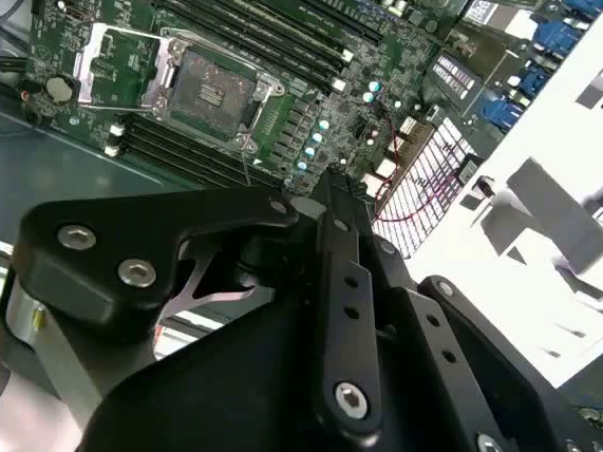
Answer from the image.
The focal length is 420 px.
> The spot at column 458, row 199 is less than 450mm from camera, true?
Yes.
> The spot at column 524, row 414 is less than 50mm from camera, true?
No.
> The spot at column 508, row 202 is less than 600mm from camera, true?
Yes.
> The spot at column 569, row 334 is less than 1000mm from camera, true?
Yes.
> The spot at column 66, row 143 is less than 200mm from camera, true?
No.
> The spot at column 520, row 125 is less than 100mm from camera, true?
No.
